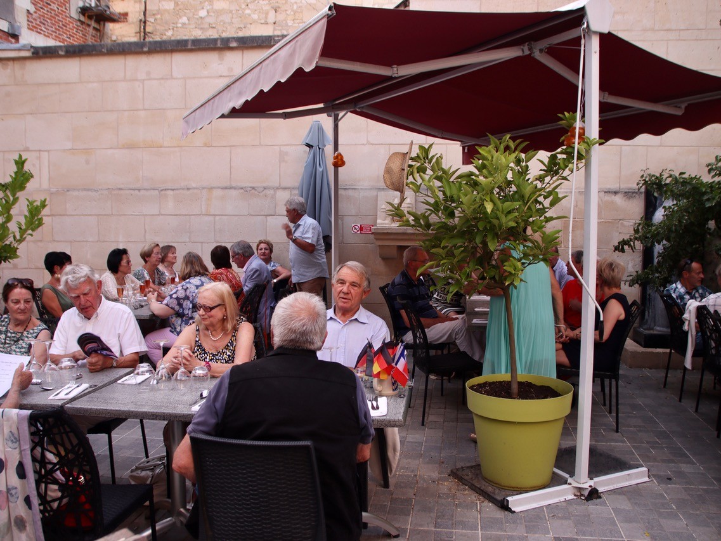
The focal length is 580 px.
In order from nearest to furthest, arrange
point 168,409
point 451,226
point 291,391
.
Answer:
point 291,391
point 168,409
point 451,226

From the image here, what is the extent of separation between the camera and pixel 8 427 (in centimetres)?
203

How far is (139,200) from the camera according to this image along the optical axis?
773cm

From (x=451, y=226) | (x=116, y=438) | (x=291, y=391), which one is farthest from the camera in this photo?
(x=116, y=438)

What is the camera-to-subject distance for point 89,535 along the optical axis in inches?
86.4

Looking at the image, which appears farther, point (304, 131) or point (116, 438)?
point (304, 131)

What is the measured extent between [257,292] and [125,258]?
1583 millimetres

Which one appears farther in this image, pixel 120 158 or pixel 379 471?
pixel 120 158

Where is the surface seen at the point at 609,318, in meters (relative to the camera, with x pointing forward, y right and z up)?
(4.20, 1.80, -0.35)

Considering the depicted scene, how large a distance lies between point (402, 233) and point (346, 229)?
1.01 meters

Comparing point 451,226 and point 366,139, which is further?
point 366,139

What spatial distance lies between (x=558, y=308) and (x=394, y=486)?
1.88 metres

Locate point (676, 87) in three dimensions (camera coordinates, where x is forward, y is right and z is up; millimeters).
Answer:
(4009, 2190, 1268)

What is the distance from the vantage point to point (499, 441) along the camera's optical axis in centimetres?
320

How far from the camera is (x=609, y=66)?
370cm

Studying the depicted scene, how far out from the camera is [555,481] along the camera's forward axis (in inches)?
133

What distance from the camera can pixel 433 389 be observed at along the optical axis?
5444 millimetres

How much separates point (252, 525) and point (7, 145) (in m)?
7.93

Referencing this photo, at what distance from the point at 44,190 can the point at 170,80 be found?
234 cm

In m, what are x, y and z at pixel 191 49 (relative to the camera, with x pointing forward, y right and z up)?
(7.39, -2.14, 2.80)

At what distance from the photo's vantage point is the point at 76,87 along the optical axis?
7.77 meters

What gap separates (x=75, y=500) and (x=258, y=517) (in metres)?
0.78

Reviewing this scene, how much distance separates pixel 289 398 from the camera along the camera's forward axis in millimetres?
1918
